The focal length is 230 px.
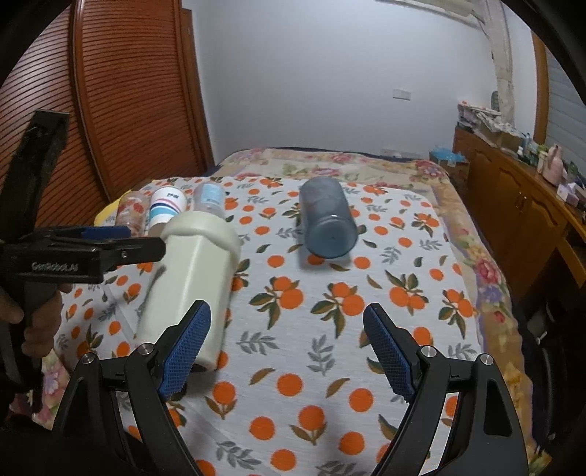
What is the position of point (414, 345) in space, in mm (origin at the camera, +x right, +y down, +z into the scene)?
(51, 42, 74)

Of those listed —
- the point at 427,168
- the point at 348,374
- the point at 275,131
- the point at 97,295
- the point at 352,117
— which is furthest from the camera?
the point at 275,131

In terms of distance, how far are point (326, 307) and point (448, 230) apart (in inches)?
29.59

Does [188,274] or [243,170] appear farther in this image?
[243,170]

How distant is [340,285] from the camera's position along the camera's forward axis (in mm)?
238

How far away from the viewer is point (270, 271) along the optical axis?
0.856 ft

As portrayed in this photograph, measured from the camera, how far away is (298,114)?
6.186 ft

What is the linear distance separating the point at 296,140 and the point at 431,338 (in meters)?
2.191

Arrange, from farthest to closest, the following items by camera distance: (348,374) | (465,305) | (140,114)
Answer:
(140,114)
(465,305)
(348,374)

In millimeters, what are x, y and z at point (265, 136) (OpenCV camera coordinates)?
(-224, -1082, 2096)

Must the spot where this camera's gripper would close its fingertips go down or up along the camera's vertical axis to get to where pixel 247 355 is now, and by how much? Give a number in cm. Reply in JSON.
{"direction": "down", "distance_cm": 6.4}

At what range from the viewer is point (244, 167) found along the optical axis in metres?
1.176

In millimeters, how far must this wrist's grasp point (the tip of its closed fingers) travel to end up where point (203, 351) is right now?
76

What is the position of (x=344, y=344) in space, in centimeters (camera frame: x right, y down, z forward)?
(5.2, 9.2, 18.5)

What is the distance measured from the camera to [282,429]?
0.424 feet

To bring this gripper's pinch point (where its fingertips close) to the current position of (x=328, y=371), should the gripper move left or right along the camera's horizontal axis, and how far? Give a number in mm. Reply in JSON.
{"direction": "right", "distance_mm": 34}

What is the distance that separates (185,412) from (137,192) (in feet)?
1.199

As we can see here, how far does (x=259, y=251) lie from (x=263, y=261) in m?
0.019

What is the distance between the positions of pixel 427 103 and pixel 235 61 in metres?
1.847

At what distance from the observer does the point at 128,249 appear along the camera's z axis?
0.119 meters

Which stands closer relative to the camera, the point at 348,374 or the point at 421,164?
the point at 348,374

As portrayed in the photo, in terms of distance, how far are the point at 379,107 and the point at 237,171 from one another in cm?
148.3

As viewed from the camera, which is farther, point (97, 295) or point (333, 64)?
point (333, 64)

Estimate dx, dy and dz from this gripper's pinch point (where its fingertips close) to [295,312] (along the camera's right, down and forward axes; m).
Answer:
(0.007, 0.032, 0.087)

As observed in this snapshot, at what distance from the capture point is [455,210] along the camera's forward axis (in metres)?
0.769

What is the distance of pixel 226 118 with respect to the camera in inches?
80.33

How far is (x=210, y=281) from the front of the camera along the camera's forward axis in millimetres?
179
